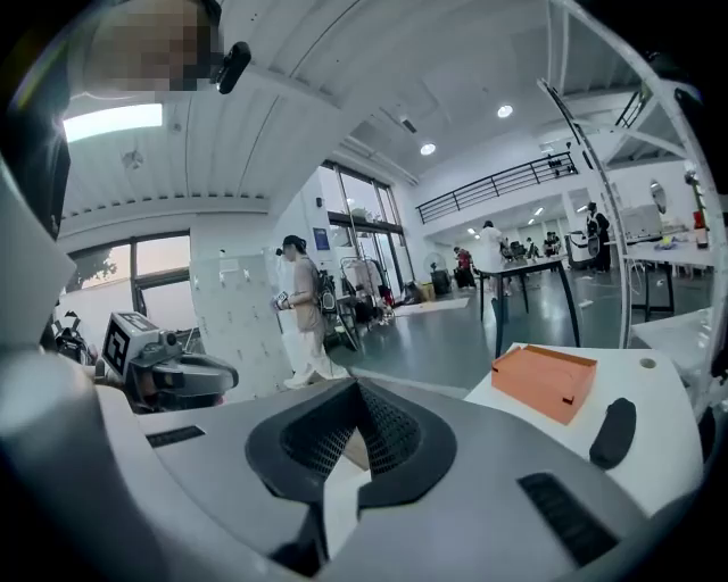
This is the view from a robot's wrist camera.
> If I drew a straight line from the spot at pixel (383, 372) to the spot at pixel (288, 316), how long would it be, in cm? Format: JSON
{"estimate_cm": 140.1}
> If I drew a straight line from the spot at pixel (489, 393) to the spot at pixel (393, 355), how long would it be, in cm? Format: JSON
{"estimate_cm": 163.0}
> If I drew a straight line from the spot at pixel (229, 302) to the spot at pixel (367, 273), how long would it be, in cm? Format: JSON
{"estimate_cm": 251.7}
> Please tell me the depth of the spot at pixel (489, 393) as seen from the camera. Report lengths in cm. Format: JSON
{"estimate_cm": 37.3}
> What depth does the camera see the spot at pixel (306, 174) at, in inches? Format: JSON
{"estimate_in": 74.4}
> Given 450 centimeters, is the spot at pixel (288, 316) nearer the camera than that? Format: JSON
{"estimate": true}
